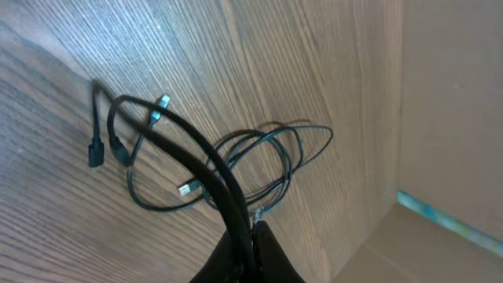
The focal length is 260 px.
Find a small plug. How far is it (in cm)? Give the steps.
Location: (97, 148)
Opposite edges: (95, 138), (95, 166)
Size in pixels = 166 - 138 = 28 px
Physical size ≈ 2.9 cm
Distance = focal length · physical size / size in pixels = 260 · 2.9 / 28 = 26.9 cm
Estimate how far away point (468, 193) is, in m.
0.684
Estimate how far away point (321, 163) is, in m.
0.521
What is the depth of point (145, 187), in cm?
30.1
